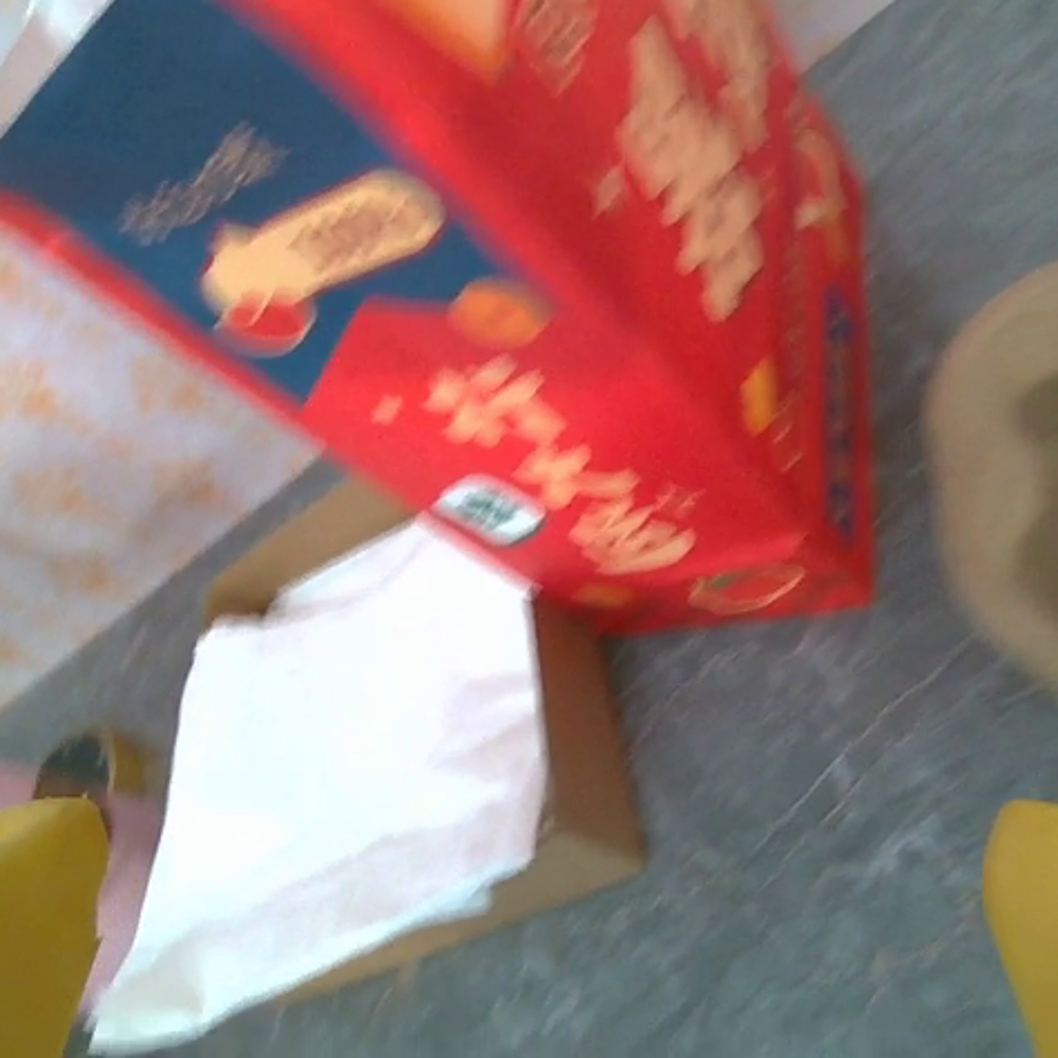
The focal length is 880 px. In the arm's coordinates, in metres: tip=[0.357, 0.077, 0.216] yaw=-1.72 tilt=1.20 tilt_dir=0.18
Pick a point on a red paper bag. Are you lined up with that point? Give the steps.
Red paper bag: at (559, 277)
Where the gripper would land if lowered straight down: (1056, 1012)
Offset right in the image ≈ -0.011 m
Offset up in the image ≈ 0.119 m
Image right, in the arm's axes = (cos(yaw), sin(yaw)) = (cos(-1.72), sin(-1.72)) = (-0.149, -0.989)
Image up, in the arm's axes = (-sin(yaw), cos(yaw)) = (0.989, -0.149)
Move = offset right · image right + offset up · image up = -0.011 · (-0.149, -0.989) + 0.119 · (0.989, -0.149) = (0.119, -0.007) m
Goal = tip + move = (0.357, 0.077) + (0.119, -0.007) = (0.476, 0.070) m
Distance to move = √(0.119² + (-0.007)²) = 0.119 m
Lined up (within 0.02 m)? 0.119 ≥ 0.02, so no
